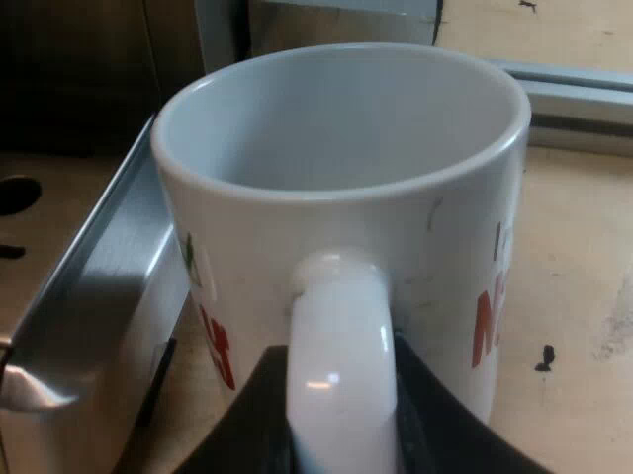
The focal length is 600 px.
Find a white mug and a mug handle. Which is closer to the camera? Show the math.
White mug: pixel (341, 178), depth ~ 17.1 cm
Mug handle: pixel (341, 365), depth ~ 8.6 cm
Comparison: 8.6 < 17.1
Closer: mug handle
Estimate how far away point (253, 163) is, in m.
0.163
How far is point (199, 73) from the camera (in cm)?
22.4
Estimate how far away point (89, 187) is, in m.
0.202
